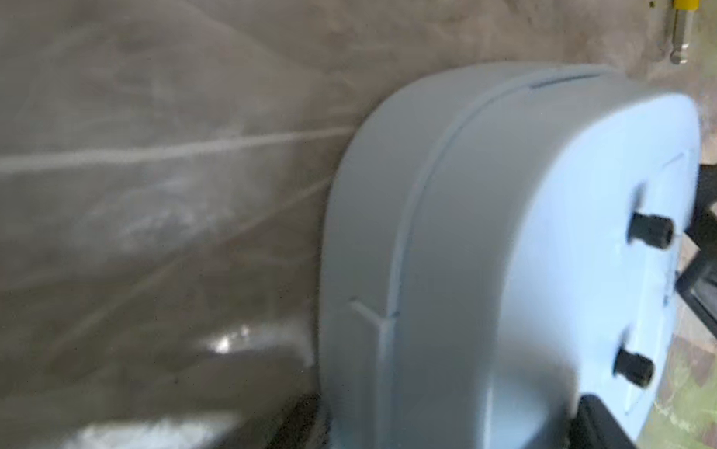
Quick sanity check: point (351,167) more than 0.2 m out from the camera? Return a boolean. false
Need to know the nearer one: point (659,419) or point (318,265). Point (318,265) is the nearer one.
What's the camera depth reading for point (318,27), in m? Its depth is about 0.085 m.
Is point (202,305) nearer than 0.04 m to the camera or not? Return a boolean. false
